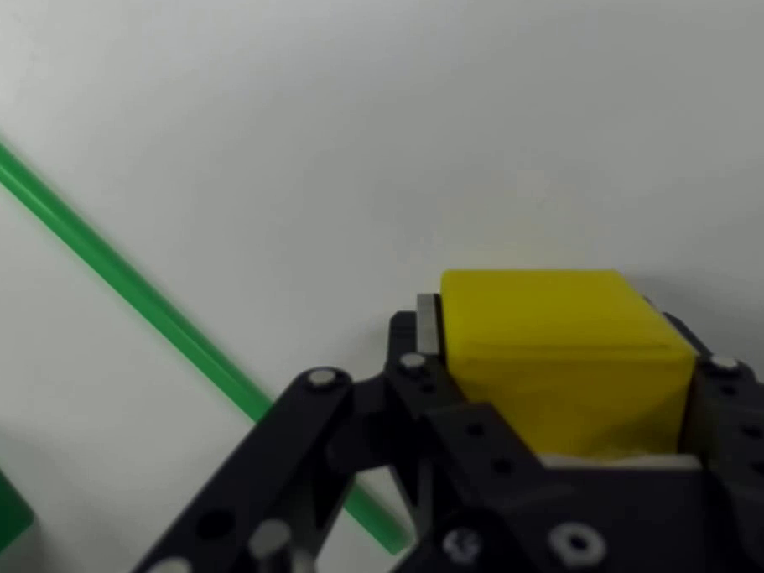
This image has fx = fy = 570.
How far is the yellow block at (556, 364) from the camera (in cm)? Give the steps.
True size ≈ 5.3 cm
Edges: (448, 364), (694, 364)
Apparent size = 694 - 448 = 246 px
Depth = focal length * true size / apparent size = 570 * 5.3 / 246 = 12.3 cm
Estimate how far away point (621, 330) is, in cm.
13.0
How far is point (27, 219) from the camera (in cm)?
18.6
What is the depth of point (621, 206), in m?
0.180
